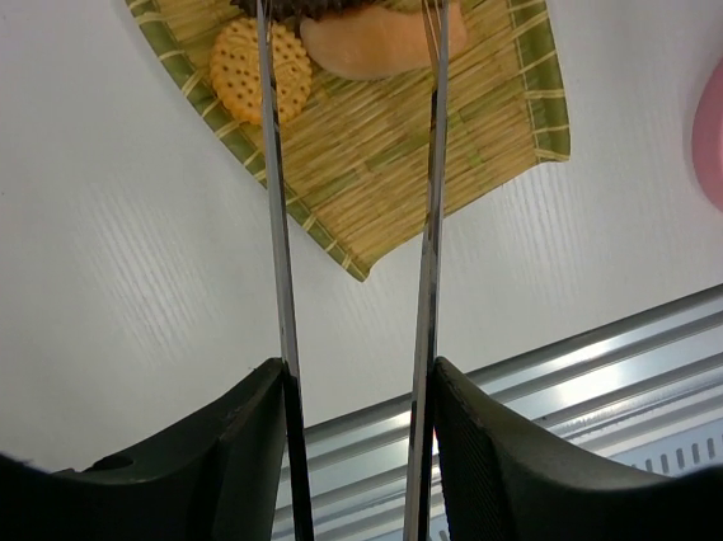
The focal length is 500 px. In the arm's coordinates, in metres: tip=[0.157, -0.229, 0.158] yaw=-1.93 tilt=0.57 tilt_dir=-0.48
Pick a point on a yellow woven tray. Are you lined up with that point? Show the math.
Yellow woven tray: pixel (356, 146)
Where the gripper would land: (339, 262)
Gap right in the image ≈ 0.009 m
Gap up in the image ≈ 0.065 m
Image right, in the arm's axes = (cos(yaw), sin(yaw)) = (cos(-1.93), sin(-1.93)) = (-0.352, -0.936)
Image up, in the arm's axes = (-sin(yaw), cos(yaw)) = (0.936, -0.352)
Move = gap right × image right + gap up × image up = 0.009 × (-0.352, -0.936) + 0.065 × (0.936, -0.352) = (0.058, -0.031) m
Target = tip + move = (0.157, -0.229) + (0.058, -0.031) = (0.215, -0.260) m
Length of the move = √(0.058² + (-0.031)²) = 0.066 m
Lined up (within 0.02 m)? 0.066 ≥ 0.02, so no
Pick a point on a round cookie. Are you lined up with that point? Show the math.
Round cookie: pixel (235, 51)
Where the gripper would land: (339, 262)
Gap right in the image ≈ -0.047 m
Gap up in the image ≈ 0.107 m
Image right, in the arm's axes = (cos(yaw), sin(yaw)) = (cos(-1.93), sin(-1.93)) = (-0.352, -0.936)
Image up, in the arm's axes = (-sin(yaw), cos(yaw)) = (0.936, -0.352)
Move = gap right × image right + gap up × image up = -0.047 × (-0.352, -0.936) + 0.107 × (0.936, -0.352) = (0.117, 0.006) m
Target = tip + move = (0.157, -0.229) + (0.117, 0.006) = (0.274, -0.223) m
Length of the move = √(0.117² + 0.006²) = 0.117 m
Lined up (within 0.02 m)? 0.117 ≥ 0.02, so no
